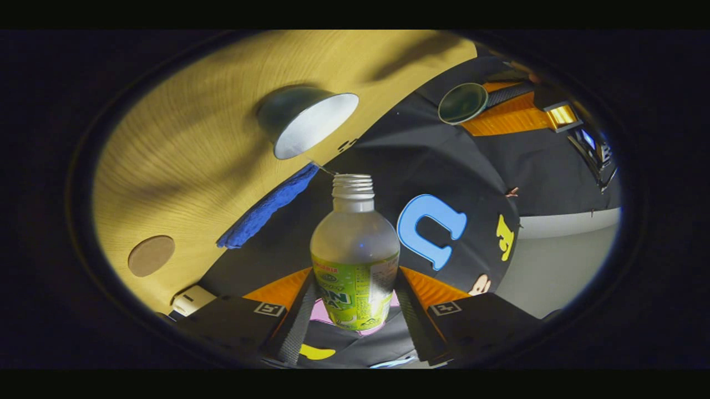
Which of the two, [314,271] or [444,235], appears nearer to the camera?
[314,271]

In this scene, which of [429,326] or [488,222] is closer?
[429,326]

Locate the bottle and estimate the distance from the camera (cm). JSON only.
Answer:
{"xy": [355, 249], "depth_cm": 10.0}

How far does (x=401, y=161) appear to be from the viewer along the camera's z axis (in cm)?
65.3

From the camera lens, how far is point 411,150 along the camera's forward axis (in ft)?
2.033

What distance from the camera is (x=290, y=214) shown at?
50.8 centimetres

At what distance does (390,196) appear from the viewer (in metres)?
0.632

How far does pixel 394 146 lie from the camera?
0.640 metres

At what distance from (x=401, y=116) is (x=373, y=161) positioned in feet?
0.869

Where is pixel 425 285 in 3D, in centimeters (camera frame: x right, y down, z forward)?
(5.1, 5.9, 10.3)

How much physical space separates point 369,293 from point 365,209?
6.8cm

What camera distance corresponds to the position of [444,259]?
1.923 ft

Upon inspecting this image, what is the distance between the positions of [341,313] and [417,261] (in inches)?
20.34

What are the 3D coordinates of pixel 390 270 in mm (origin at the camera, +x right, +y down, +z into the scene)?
(25, 46, 111)

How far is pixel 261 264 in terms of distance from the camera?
1.397 ft

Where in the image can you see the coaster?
[151,256]

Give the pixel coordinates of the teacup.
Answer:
(308, 124)

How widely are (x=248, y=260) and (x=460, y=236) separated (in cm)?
82.5

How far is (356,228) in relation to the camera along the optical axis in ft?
0.347
